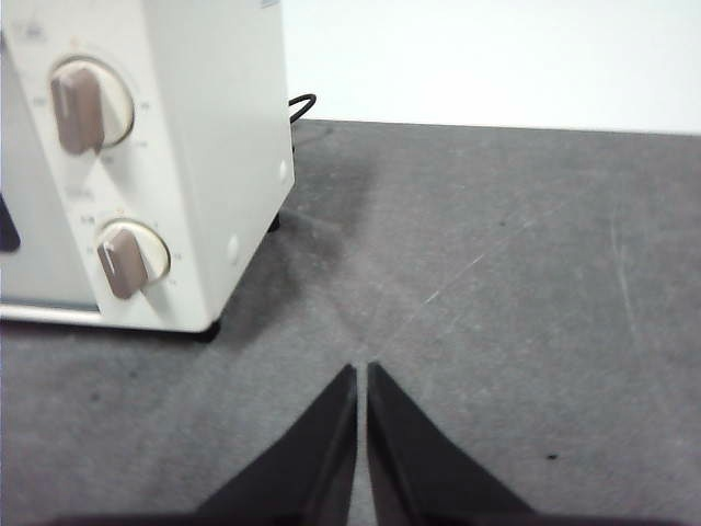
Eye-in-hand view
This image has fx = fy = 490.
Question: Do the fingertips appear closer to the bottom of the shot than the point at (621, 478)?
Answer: No

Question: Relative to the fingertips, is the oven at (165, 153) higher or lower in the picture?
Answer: Higher

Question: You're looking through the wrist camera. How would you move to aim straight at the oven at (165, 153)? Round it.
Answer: Left by 0.09 metres, up by 0.04 metres

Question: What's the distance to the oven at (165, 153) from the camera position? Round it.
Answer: 0.22 metres

